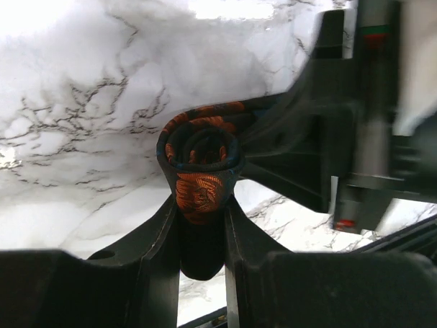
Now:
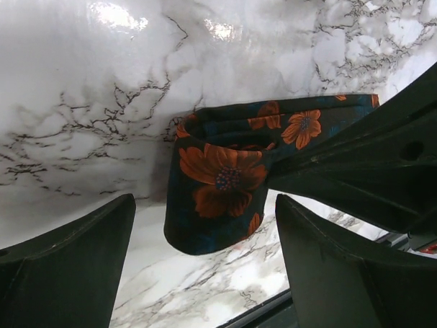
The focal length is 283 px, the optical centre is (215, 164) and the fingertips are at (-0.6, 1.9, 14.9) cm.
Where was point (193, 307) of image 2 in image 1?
[192, 288]
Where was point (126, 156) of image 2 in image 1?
[95, 150]
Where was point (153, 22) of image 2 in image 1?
[99, 23]
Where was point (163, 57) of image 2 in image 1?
[115, 54]
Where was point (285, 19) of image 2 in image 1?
out of view
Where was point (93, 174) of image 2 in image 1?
[65, 167]
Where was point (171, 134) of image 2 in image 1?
[137, 126]
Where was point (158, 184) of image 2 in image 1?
[132, 172]
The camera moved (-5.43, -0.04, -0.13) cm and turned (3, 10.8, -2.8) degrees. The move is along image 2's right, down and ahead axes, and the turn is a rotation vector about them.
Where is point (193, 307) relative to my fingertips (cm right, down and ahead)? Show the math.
In image 1: (192, 288)
Lens distortion: small
With the camera's turn undone = (192, 288) rotated by (-3, -10.8, 2.8) degrees = (129, 308)
Disparity in x = 129 - 193 = -64 px
Pixels from centre = 129 - 215 = -86 px
Depth = (focal length * move right - pixels from centre * move ahead) / disparity = (283 * (-5.43) - (-86) * (-0.13)) / (-64) = (-1536.69 - 11.18) / (-64) = -1547.87 / (-64) = 24.2 cm
Right of the camera = (x - centre x) * depth / focal length = (193 - 215) * 24.2 / 283 = -1.9 cm
Down from the camera = (y - centre y) * depth / focal length = (307 - 164) * 24.2 / 283 = 12.2 cm
Offset = (right, down, depth) - fingertips = (-1.9, 12.2, 24.2) - (-0.6, 1.9, 14.9) = (-1.3, 10.3, 9.3) cm
Between the fingers? no
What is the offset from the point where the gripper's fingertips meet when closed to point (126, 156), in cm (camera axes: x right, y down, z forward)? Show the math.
In image 1: (95, 150)
Lens distortion: small
With the camera's turn undone = (95, 150) rotated by (-3, -10.8, 2.8) degrees = (27, 156)
Disparity in x = 27 - 126 = -99 px
Pixels from centre = 27 - 215 = -188 px
Depth = (focal length * move right - pixels from centre * move ahead) / disparity = (283 * (-5.43) - (-188) * (-0.13)) / (-99) = (-1536.69 - 24.44) / (-99) = -1561.13 / (-99) = 15.8 cm
Right of the camera = (x - centre x) * depth / focal length = (126 - 215) * 15.8 / 283 = -5.0 cm
Down from the camera = (y - centre y) * depth / focal length = (156 - 164) * 15.8 / 283 = -0.4 cm
Offset = (right, down, depth) - fingertips = (-5.0, -0.4, 15.8) - (-0.6, 1.9, 14.9) = (-4.4, -2.3, 0.9) cm
Between the fingers? no
